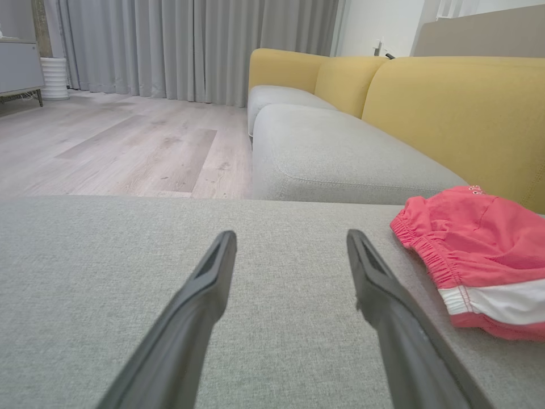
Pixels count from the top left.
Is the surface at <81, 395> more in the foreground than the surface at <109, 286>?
Yes
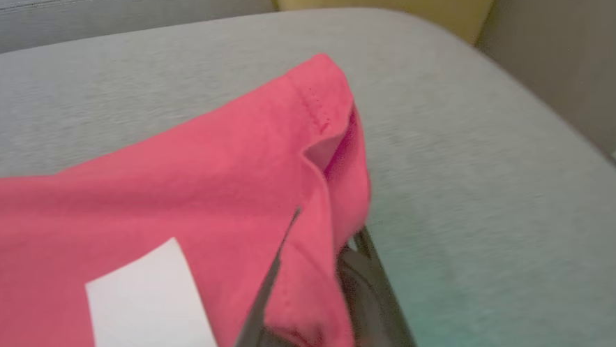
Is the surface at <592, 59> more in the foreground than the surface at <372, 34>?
No
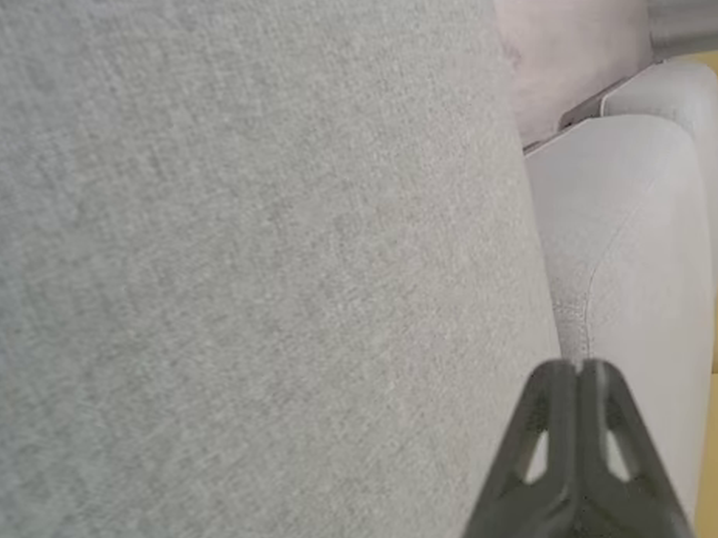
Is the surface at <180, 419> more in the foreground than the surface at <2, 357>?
No
